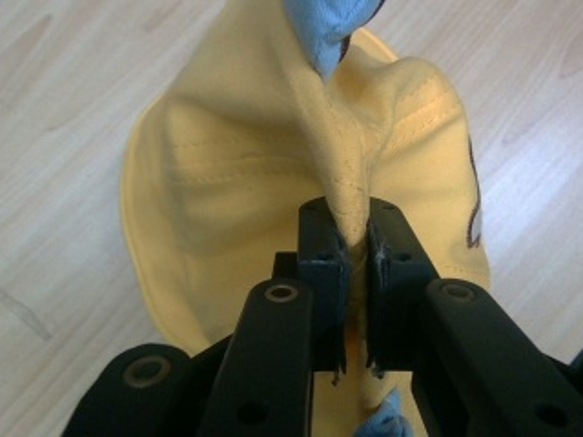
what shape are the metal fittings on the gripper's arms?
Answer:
they're round, like little rings.
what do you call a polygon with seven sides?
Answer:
a heptagon
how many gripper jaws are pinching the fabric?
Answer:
two jaws are pinching it, one on each side.
Is it point (33,348) or the spot @ (325,28) that's farther from the camera? Answer in a sentence.
Answer:
My answer is point (33,348).
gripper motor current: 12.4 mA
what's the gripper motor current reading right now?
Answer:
the gripper motor current is 12.4 mA.
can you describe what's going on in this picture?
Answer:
a black gripper is pinching a fold of yellow fabric that looks like a hat, with visible stitching and some light blue parts. below it is a pale wood-look surface with a bit of glare on the right.
